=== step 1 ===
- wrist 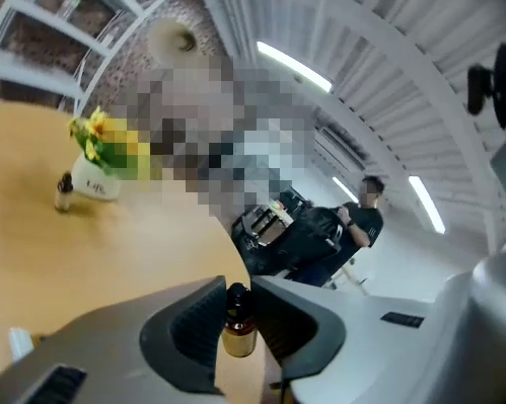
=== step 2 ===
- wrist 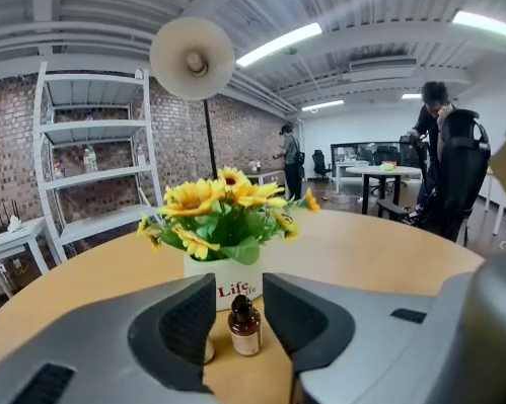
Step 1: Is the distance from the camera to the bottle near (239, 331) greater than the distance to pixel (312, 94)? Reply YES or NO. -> NO.
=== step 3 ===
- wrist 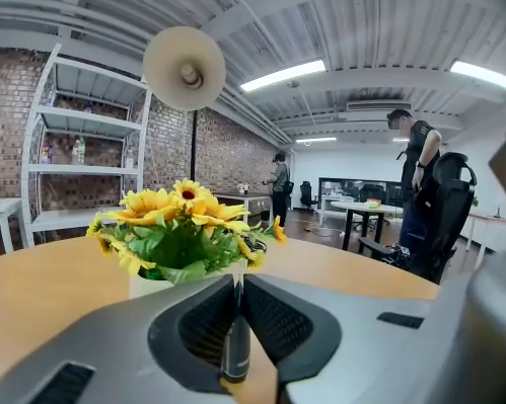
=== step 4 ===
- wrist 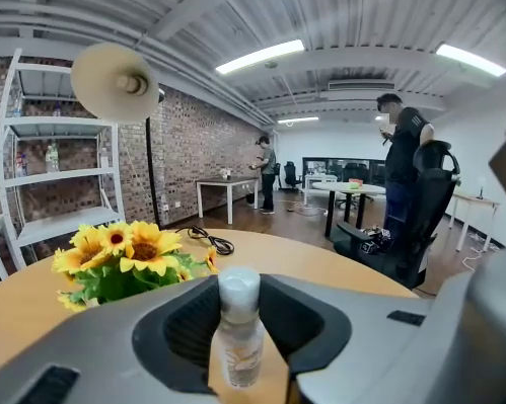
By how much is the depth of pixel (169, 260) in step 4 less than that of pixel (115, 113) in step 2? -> 109.6 cm.
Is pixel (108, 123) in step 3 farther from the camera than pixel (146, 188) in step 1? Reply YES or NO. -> YES.
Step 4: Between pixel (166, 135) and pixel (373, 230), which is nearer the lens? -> Pixel (373, 230).
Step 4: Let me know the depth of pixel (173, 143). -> Approx. 220.5 cm.
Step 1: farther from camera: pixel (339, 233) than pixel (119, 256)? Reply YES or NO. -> YES.
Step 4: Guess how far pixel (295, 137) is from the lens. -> Approx. 508.6 cm.
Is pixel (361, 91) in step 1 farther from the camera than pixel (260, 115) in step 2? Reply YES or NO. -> NO.
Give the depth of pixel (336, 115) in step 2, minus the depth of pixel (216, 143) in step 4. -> 111.7 cm.
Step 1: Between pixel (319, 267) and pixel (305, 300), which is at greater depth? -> Pixel (319, 267).
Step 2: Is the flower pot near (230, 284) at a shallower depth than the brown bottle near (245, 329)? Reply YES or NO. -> NO.
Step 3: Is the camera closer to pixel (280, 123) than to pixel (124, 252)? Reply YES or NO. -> NO.
